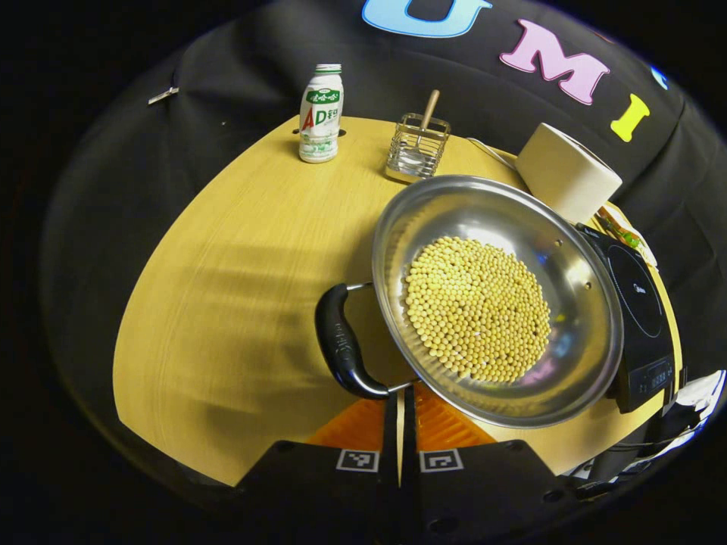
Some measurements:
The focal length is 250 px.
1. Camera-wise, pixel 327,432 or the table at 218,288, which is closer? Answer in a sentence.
Pixel 327,432 is nearer the lens.
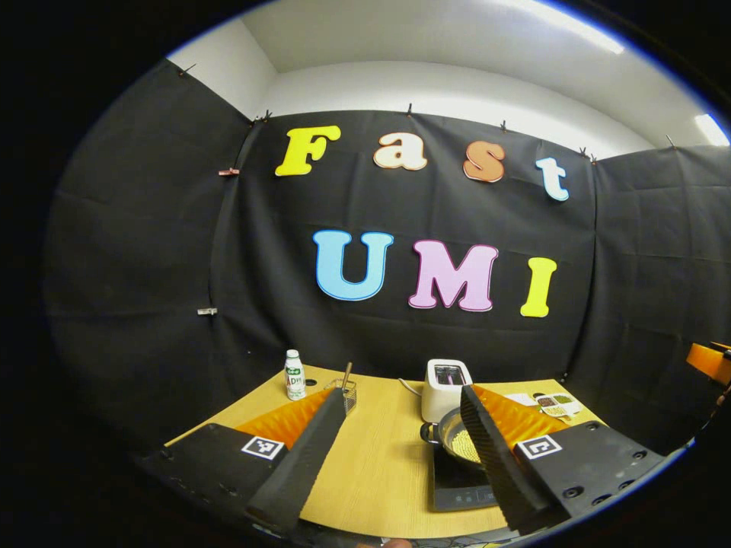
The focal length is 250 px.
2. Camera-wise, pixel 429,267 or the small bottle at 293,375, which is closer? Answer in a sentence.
The small bottle at 293,375 is nearer the lens.
